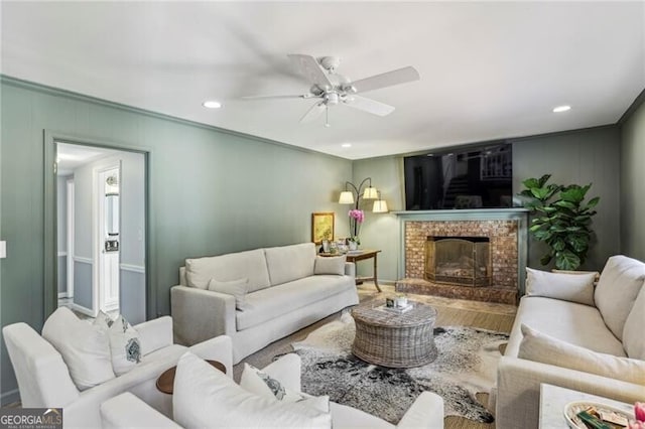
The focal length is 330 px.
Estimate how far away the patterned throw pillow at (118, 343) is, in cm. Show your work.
Edges: (100, 311), (126, 372)
Actual span ~ 36.8 cm
Apparent span = sqrt((126 - 100)**2 + (372 - 311)**2) = 66 px
Distance = focal length * actual span / apparent span = 330 * 36.8 / 66 = 184.0 cm
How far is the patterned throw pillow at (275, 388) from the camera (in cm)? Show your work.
Edges: (241, 375), (328, 411)
Actual span ~ 36.5 cm
Apparent span = sqrt((328 - 241)**2 + (411 - 375)**2) = 94 px
Distance = focal length * actual span / apparent span = 330 * 36.5 / 94 = 128.1 cm
